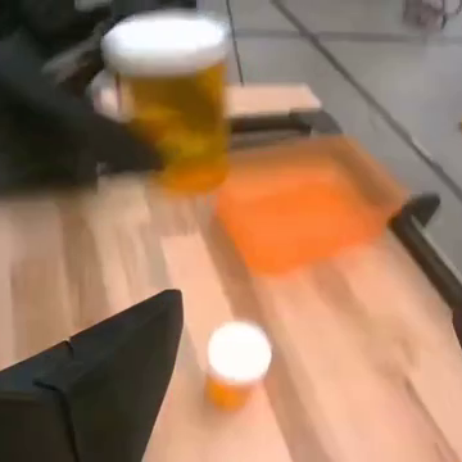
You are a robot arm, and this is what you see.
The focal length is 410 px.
> Are the gripper fingertips closer than 500mm to the round white cap near (240, 353)? Reply YES or NO.
YES.
